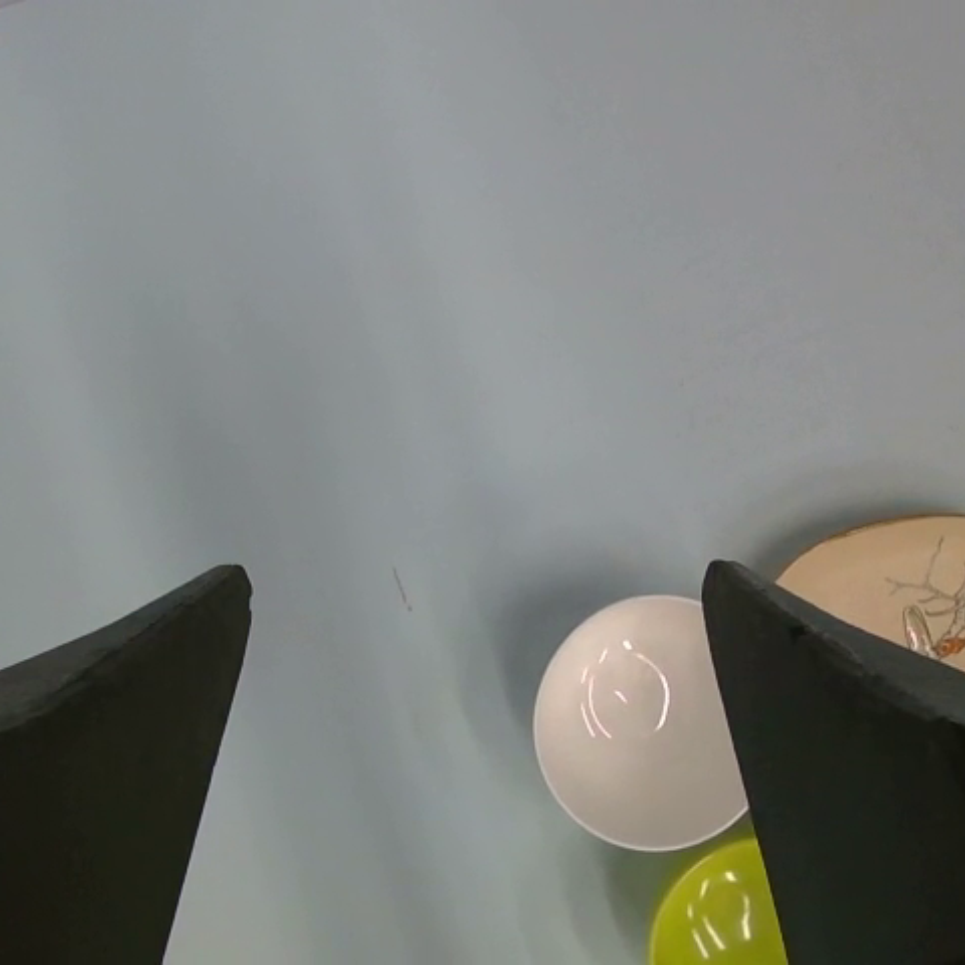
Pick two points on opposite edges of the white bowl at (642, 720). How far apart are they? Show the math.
Actual size ≈ 11.7 cm
Edges: (601, 609), (658, 852)
Size in pixels = √((658 − 601)² + (852 − 609)²) = 250 px
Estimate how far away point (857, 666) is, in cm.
9.3
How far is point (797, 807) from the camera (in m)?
0.11
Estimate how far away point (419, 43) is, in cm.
44.2
